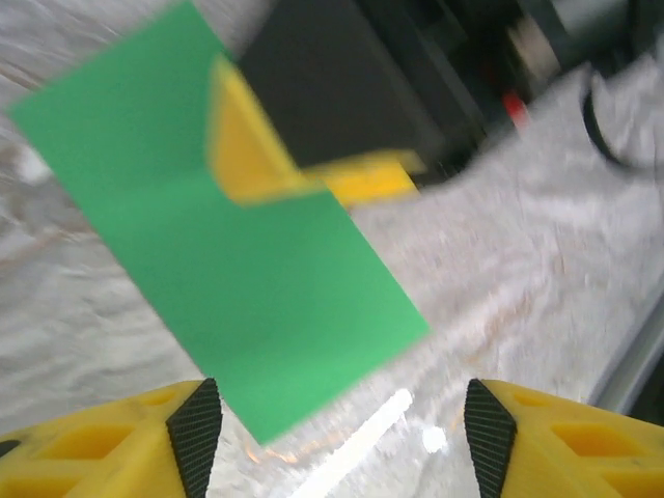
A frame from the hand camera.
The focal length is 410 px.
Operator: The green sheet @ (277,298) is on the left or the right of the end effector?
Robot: Left
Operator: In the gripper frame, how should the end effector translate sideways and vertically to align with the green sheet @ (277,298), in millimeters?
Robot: Left by 29 millimeters, down by 25 millimeters
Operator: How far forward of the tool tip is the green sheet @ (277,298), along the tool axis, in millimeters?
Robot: 84 millimeters
